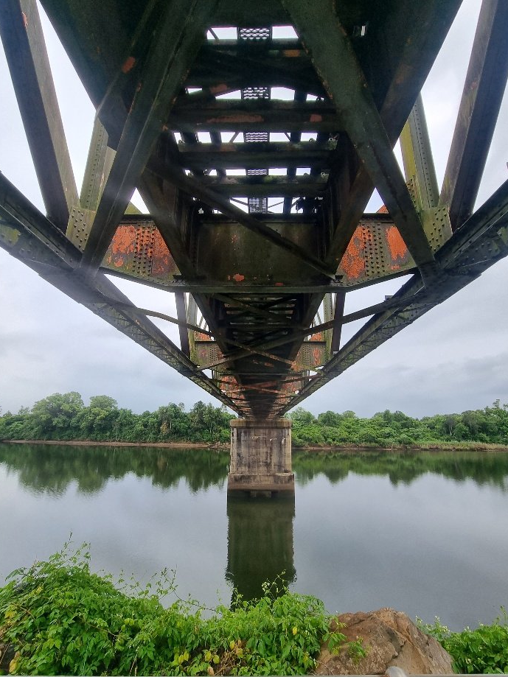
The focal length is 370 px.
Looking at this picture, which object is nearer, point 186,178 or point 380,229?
point 186,178

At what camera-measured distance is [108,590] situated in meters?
5.67

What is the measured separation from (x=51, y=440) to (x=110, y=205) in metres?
66.9

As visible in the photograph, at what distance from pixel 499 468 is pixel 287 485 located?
96.6 feet

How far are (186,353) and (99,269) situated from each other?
331 centimetres

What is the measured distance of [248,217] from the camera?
3.11 metres

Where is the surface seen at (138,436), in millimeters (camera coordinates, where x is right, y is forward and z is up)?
(-17346, 55515, -14835)

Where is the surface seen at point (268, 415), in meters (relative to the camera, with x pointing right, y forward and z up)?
(0.74, 19.04, -3.99)

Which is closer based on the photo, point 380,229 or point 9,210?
point 9,210

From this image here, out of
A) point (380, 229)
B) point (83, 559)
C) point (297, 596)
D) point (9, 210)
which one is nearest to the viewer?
point (9, 210)

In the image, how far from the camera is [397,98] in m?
1.86

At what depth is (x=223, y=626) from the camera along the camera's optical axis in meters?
5.08

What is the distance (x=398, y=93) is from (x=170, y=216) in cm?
188

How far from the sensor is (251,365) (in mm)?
9224

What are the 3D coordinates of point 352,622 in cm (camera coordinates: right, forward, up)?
(135, 495, -389)

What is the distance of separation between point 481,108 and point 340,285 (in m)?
1.96

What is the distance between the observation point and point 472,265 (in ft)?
9.71

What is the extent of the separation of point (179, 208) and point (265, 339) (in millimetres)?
3952

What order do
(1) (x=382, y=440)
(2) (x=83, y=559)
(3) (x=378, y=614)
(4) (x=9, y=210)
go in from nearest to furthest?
1. (4) (x=9, y=210)
2. (3) (x=378, y=614)
3. (2) (x=83, y=559)
4. (1) (x=382, y=440)

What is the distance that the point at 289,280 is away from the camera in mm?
4096

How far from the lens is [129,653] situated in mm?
4448

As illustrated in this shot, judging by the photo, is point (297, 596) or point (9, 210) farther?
point (297, 596)

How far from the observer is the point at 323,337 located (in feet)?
26.8
